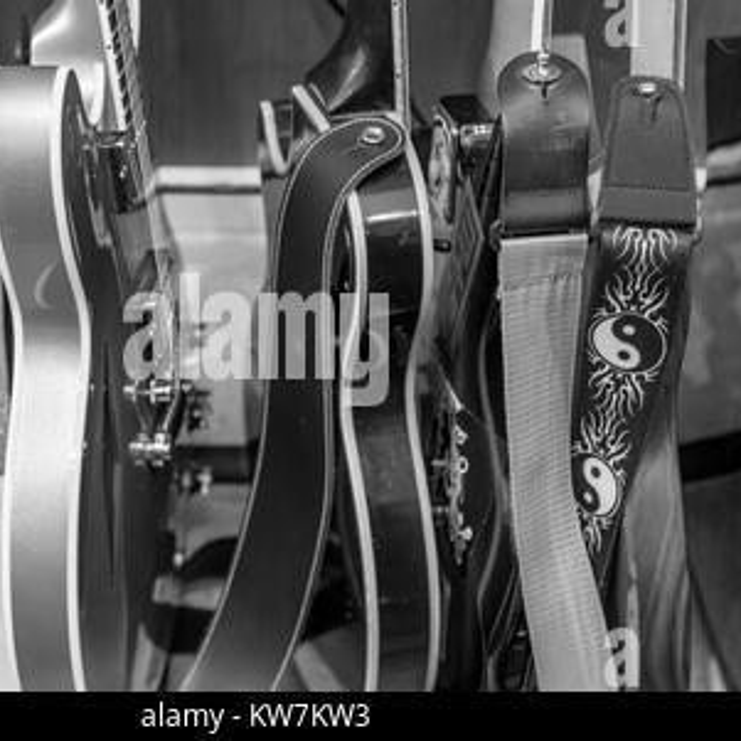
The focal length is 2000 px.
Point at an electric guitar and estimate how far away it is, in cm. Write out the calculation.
Location: (471, 412)
Edge pixels: (461, 102), (481, 688)
Span in the image = sqrt((481 - 461)**2 + (688 - 102)**2) = 586 px
Actual span ~ 38.4 cm
Depth = focal length * actual span / span in the image = 2000 * 38.4 / 586 = 131.1 cm
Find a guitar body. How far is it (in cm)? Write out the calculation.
Location: (72, 402)
Edge pixels: (38, 67), (102, 688)
Span in the image = sqrt((102 - 38)**2 + (688 - 67)**2) = 624 px
Actual span ~ 38.6 cm
Depth = focal length * actual span / span in the image = 2000 * 38.6 / 624 = 123.7 cm
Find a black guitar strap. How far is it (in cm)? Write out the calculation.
Location: (636, 382)
Edge pixels: (636, 683), (641, 77)
Span in the image = sqrt((641 - 636)**2 + (683 - 77)**2) = 606 px
Actual span ~ 36.1 cm
Depth = focal length * actual span / span in the image = 2000 * 36.1 / 606 = 119.1 cm
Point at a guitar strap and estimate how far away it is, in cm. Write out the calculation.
Location: (545, 360)
Edge pixels: (535, 55), (560, 690)
Span in the image = sqrt((560 - 535)**2 + (690 - 55)**2) = 635 px
Actual span ~ 38.1 cm
Depth = focal length * actual span / span in the image = 2000 * 38.1 / 635 = 120.0 cm
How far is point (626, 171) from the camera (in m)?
1.157
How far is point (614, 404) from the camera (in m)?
1.193
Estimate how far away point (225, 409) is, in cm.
159.6
